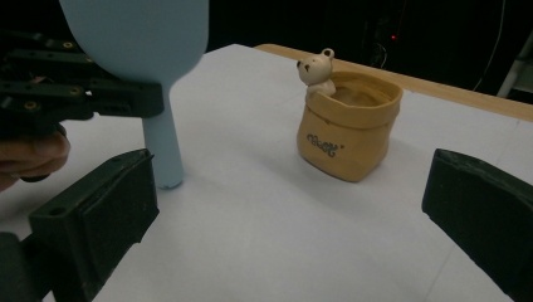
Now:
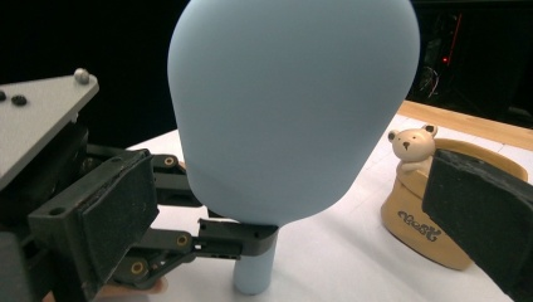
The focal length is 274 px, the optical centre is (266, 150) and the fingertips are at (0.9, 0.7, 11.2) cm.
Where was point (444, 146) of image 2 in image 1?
[348, 77]
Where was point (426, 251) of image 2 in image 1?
[328, 167]
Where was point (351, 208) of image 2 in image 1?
[273, 142]
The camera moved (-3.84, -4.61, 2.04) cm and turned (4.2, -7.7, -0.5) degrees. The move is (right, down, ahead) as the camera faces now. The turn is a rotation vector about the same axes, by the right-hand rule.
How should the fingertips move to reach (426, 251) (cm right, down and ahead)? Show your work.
Match in image 1: (328, 167)
Lens distortion: small
Without the rotation = (328, 167) rotated by (-4.2, 7.7, 0.5) degrees = (369, 189)
Shift in y = 189 − 251 = -62 px
Pixels from centre = 189 − 150 = 39 px
Depth = (focal length × move down − pixels from centre × move ahead) ÷ shift = (274 × (-4.61) − 39 × 2.04) ÷ (-62) = (-1263.14 − 79.56) ÷ (-62) = -1342.7 ÷ (-62) = 21.7 cm
Right of the camera ≈ 12.9 cm
Down from the camera ≈ 8.0 cm
From the fingertips = (right, down, depth) − fingertips = (12.9, 8.0, 21.7) − (0.9, 0.7, 11.2) = (12.0, 7.3, 10.5) cm
Between the fingers? no
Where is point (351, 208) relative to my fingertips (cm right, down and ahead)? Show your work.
Match in image 1: (273, 142)
Lens distortion: small
Without the rotation = (273, 142) rotated by (-4.2, 7.7, 0.5) degrees = (310, 162)
Shift in y = 162 − 208 = -46 px
Pixels from centre = 162 − 150 = 12 px
Depth = (focal length × move down − pixels from centre × move ahead) ÷ shift = (274 × (-4.61) − 12 × 2.04) ÷ (-46) = (-1263.14 − 24.48) ÷ (-46) = -1287.62 ÷ (-46) = 28.0 cm
Right of the camera = (x − centre x) × depth ÷ focal length = (351 − 266) × 28.0 ÷ 274 = 8.7 cm
Down from the camera = (y − centre y) × depth ÷ focal length = (208 − 150) × 28.0 ÷ 274 = 5.9 cm
From the fingertips = (right, down, depth) − fingertips = (8.7, 5.9, 28.0) − (0.9, 0.7, 11.2) = (7.8, 5.2, 16.8) cm
Between the fingers? no
